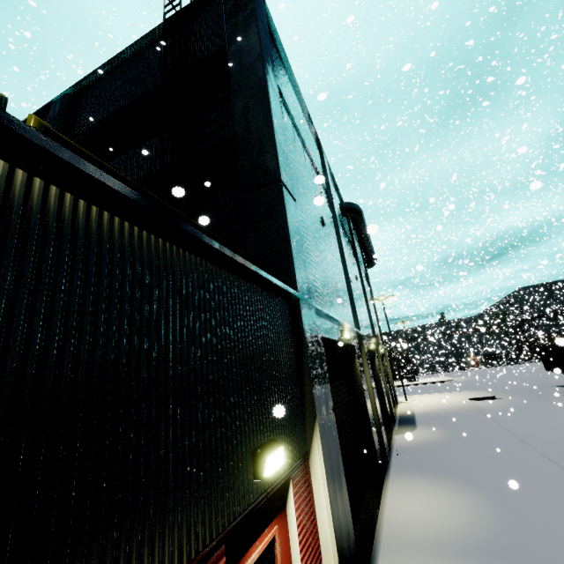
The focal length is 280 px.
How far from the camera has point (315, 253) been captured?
27.0 feet

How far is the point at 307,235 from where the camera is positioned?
780 centimetres

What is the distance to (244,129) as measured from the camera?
6574 mm

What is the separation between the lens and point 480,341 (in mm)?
64125

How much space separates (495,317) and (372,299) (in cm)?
5386

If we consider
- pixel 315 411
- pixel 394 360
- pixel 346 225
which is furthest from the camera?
pixel 394 360

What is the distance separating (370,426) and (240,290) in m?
9.20

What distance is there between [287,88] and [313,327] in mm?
9693

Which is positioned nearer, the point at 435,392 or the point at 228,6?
the point at 228,6

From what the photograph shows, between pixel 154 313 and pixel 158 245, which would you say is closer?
pixel 154 313

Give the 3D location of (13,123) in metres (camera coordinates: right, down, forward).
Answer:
(-1.27, -0.75, 1.34)

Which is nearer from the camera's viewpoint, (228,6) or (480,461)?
(228,6)

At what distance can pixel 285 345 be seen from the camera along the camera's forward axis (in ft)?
14.7

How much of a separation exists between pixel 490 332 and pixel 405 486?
70.5 metres

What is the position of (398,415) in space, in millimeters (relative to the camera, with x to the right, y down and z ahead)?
(8126, 9291, 19625)

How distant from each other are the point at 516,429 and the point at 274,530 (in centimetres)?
1581

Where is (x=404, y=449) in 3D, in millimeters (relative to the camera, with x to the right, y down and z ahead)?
(5180, 7125, 11969)

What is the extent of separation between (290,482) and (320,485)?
81cm

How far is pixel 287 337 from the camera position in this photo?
4.66 m

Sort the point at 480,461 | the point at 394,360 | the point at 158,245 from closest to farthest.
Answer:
the point at 158,245, the point at 480,461, the point at 394,360

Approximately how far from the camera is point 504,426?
13312 mm

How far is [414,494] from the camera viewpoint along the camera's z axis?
7895mm

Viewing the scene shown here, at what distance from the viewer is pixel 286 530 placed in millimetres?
3453
